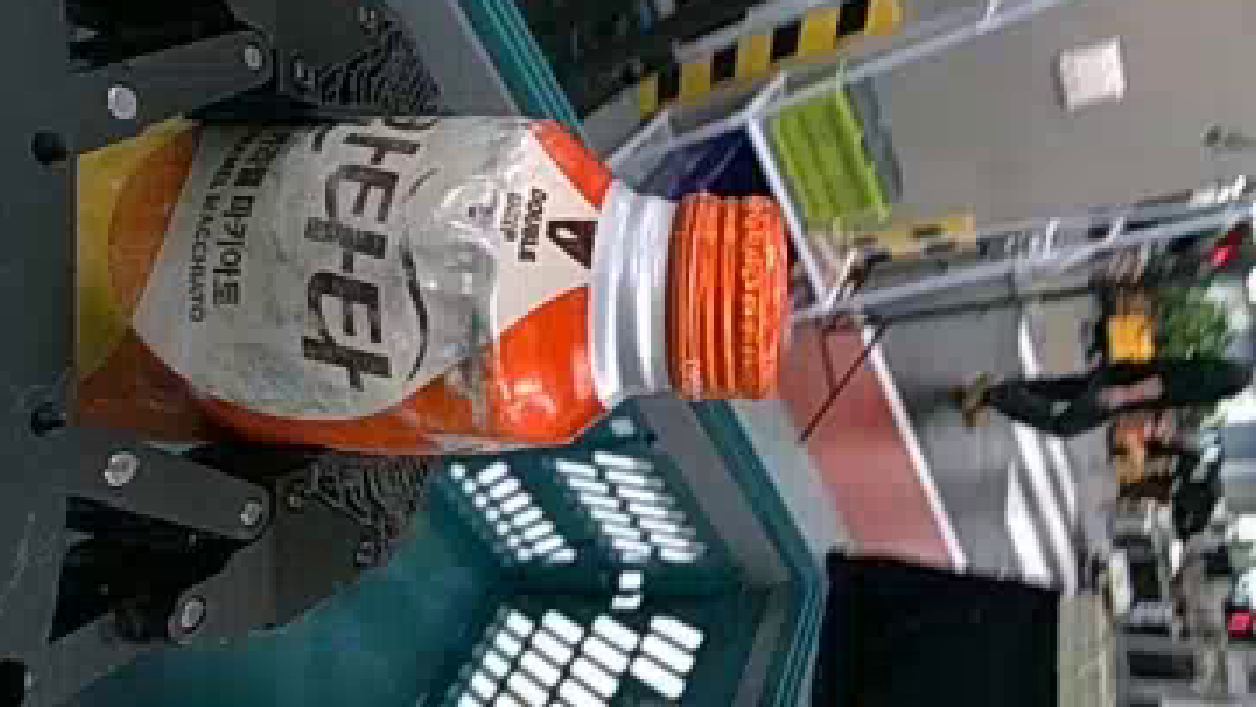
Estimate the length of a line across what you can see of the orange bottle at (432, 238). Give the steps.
Real size ≈ 5.9 cm
Endpoints: (432, 120), (432, 453)
Size in the image = 453 − 120 = 333 px
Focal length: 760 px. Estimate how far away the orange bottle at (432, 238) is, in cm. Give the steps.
Depth = focal length × real size / size in the image = 760 × 5.9 / 333 = 13.5 cm
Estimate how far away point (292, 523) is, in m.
0.128
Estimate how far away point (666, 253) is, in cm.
13.1
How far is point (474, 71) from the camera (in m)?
0.288
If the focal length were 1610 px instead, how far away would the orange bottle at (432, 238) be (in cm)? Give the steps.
Depth = focal length × real size / size in the image = 1610 × 5.9 / 333 = 28.5 cm
